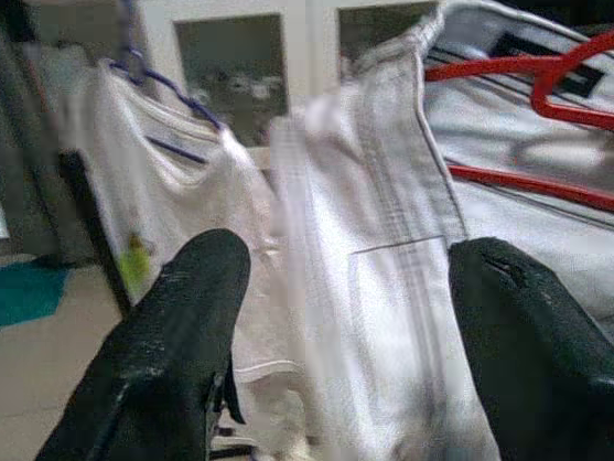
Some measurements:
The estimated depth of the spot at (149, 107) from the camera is 46.7 centimetres.
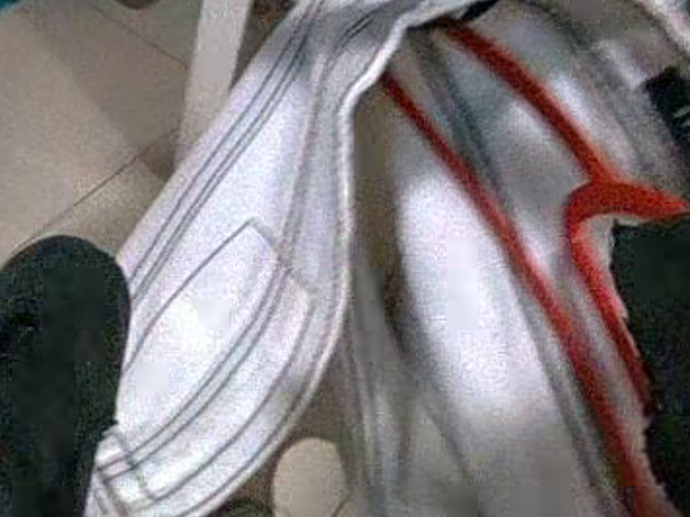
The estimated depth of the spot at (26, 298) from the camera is 8.0 centimetres.
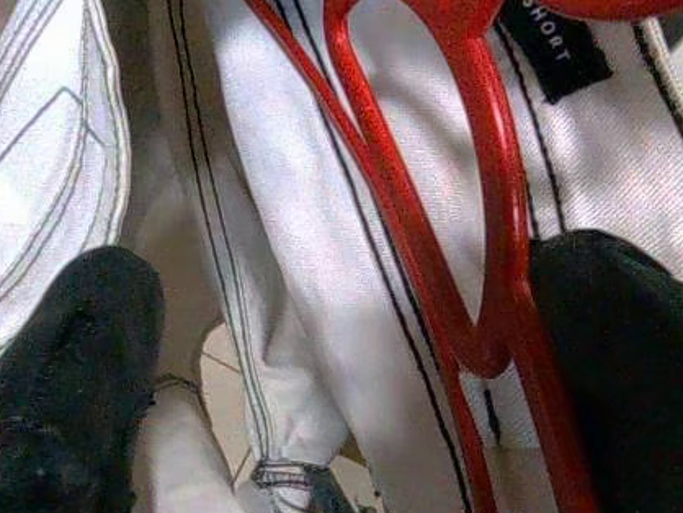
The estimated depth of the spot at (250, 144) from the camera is 15.8 centimetres.
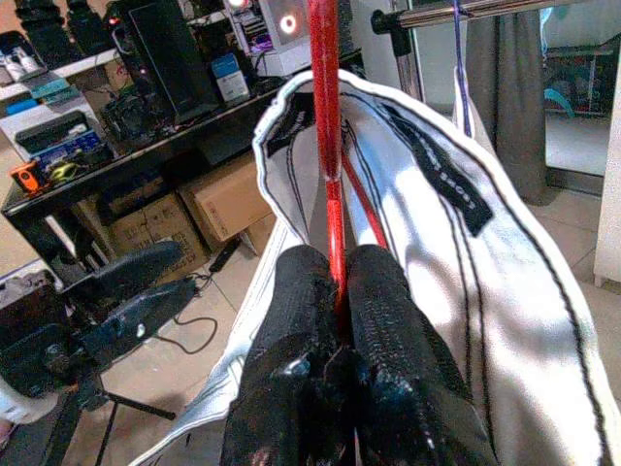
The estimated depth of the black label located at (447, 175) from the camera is 10.0 centimetres.
